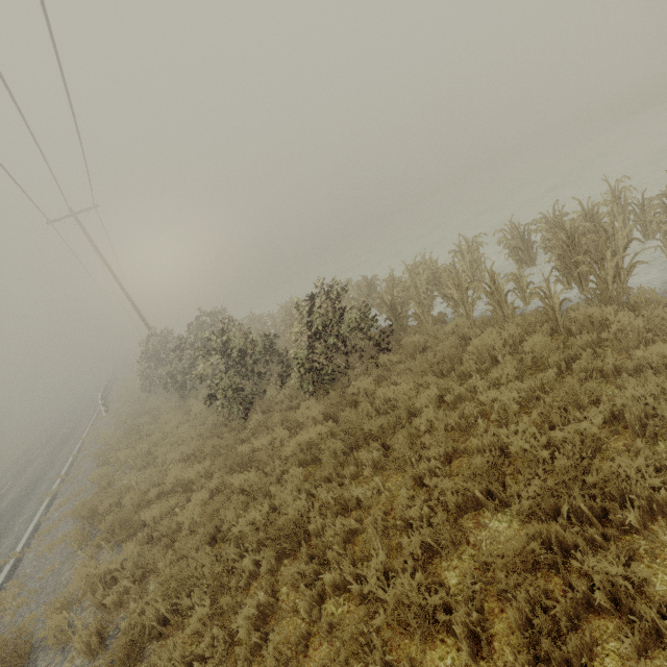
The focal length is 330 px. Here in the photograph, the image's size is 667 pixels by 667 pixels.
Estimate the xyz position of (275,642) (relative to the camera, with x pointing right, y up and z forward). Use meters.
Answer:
(-0.65, -3.49, 3.76)

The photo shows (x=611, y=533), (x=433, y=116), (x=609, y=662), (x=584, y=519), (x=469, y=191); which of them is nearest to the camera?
(x=609, y=662)

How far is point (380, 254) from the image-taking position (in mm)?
30828

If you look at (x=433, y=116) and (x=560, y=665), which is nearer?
(x=560, y=665)

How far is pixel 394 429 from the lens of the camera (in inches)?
257

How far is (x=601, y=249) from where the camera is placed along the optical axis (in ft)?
20.1

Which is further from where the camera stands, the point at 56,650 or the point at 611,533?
the point at 56,650

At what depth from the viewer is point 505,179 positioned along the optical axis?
34.7 m

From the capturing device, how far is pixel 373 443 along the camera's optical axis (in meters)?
6.07

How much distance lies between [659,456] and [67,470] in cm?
2013

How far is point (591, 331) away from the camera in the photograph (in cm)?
608

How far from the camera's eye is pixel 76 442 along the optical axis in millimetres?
19781

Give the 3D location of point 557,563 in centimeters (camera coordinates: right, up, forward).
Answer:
(220, -226, 328)

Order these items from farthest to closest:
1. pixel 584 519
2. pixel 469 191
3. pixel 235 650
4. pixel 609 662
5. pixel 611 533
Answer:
1. pixel 469 191
2. pixel 235 650
3. pixel 584 519
4. pixel 611 533
5. pixel 609 662

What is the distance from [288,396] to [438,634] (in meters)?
7.15

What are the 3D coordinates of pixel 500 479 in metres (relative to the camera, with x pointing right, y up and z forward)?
(2.17, -1.90, 4.32)

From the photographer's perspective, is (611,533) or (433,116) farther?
(433,116)

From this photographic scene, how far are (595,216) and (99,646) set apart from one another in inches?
516

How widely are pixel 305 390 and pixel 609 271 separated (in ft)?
22.7

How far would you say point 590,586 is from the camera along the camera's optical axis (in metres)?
2.99

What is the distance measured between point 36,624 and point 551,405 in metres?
10.1

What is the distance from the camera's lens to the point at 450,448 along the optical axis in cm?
517

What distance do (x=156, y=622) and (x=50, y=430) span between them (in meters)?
34.4
